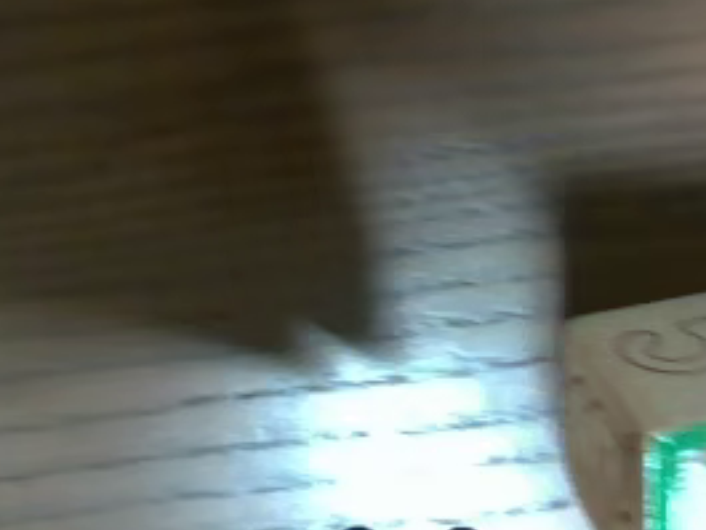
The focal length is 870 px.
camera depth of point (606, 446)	10.6 cm
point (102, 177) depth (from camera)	10.7 cm
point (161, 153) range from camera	10.7 cm
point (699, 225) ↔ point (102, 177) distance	7.9 cm
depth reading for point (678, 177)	11.4 cm
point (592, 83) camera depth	10.8 cm
